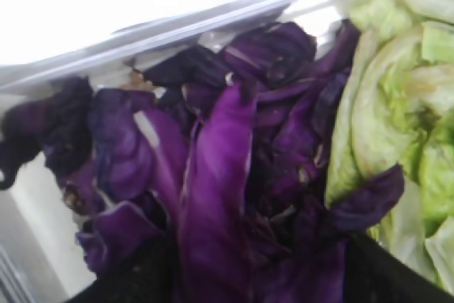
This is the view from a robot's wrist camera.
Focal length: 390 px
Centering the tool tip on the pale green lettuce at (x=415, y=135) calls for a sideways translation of 0.055 metres to the right.
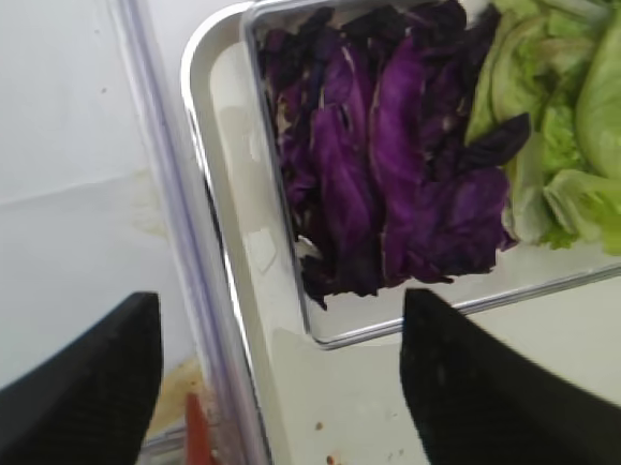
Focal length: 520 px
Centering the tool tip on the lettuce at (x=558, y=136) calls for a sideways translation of 0.126 metres to the right.
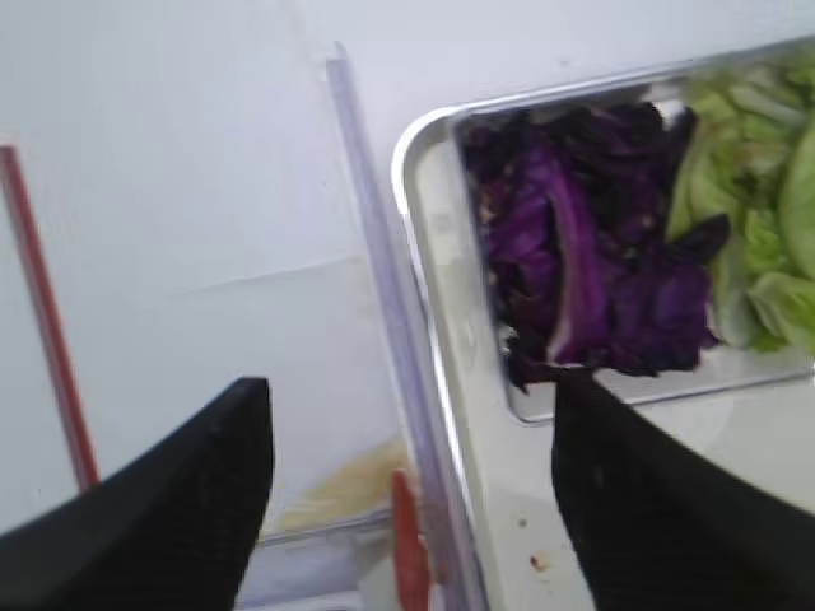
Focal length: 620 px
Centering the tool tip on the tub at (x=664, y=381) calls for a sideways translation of 0.126 metres to the right.
